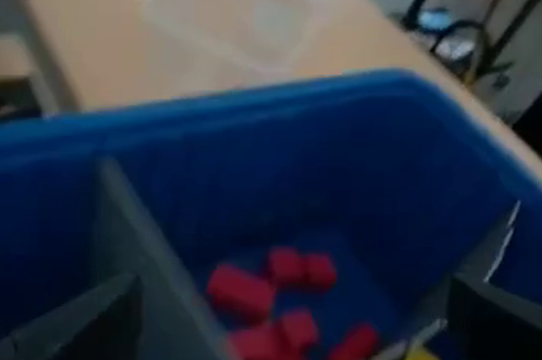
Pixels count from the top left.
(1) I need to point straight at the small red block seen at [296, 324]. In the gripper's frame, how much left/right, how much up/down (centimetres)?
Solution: right by 3.2, down by 19.7
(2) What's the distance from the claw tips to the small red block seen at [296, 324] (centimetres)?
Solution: 34.1
